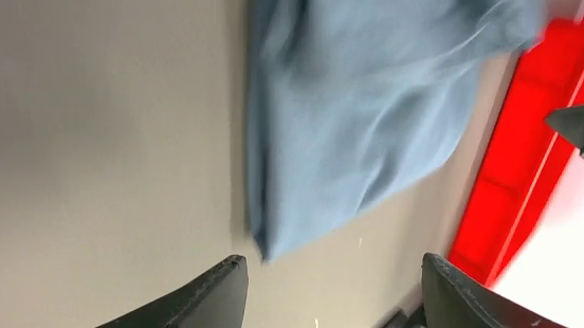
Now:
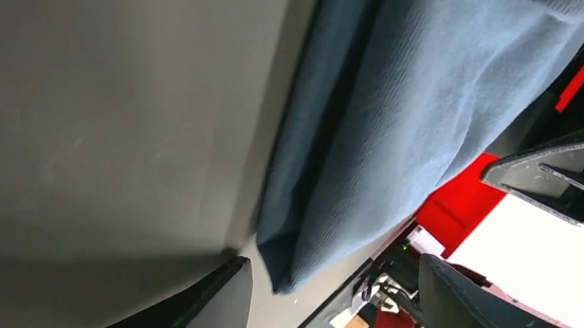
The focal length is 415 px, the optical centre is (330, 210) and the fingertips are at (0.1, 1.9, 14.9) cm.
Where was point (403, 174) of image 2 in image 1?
[322, 179]
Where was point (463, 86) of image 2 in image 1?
[360, 135]
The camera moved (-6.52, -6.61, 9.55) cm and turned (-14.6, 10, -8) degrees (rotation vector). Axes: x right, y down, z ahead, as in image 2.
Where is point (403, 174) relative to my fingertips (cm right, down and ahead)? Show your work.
Same point in image 1: (322, 179)
Lens distortion: small
Without the rotation = (322, 179) rotated by (14.6, -10, 8) degrees = (258, 60)
Disparity in x = 258 − 403 = -145 px
Pixels from centre = 258 − 330 = -72 px
Depth = (focal length × move right − pixels from centre × move ahead) ÷ disparity = (415 × (-6.52) − (-72) × 9.55) ÷ (-145) = (-2705.8 − (-687.6)) ÷ (-145) = -2018.2 ÷ (-145) = 13.9 cm
Right of the camera = (x − centre x) × depth ÷ focal length = (403 − 330) × 13.9 ÷ 415 = 2.4 cm
Down from the camera = (y − centre y) × depth ÷ focal length = (174 − 210) × 13.9 ÷ 415 = -1.2 cm
Offset = (right, down, depth) − fingertips = (2.4, -1.2, 13.9) − (0.1, 1.9, 14.9) = (2.3, -3.1, -1.0) cm
Between the fingers? no
